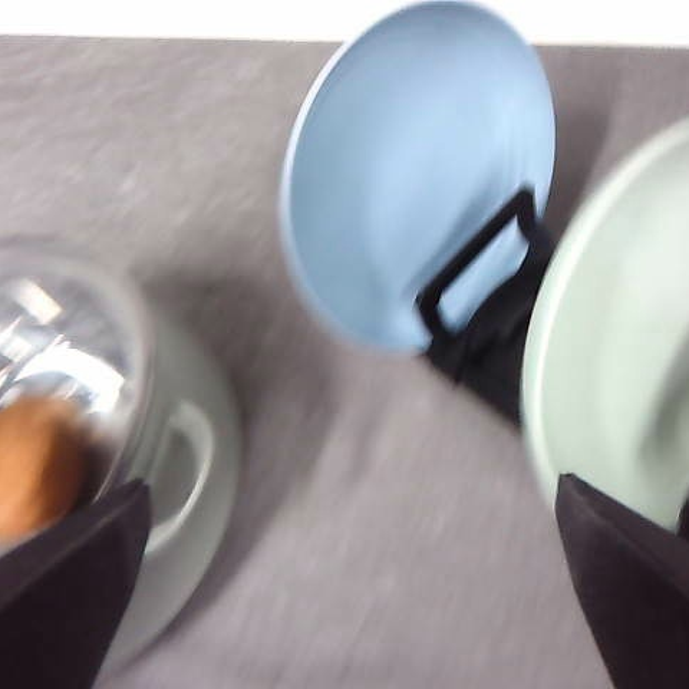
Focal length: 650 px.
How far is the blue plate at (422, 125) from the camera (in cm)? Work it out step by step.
Actual span ≈ 19.5 cm
Opposite edges: (301, 292), (520, 37)
Span in pixels = √((520 − 301)² + (292 − 37)²) = 336 px
Distance = focal length × actual span ÷ span in pixels = 650 × 19.5 ÷ 336 = 37.7 cm
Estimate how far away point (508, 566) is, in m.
0.38
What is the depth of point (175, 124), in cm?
65.4
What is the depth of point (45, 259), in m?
0.39
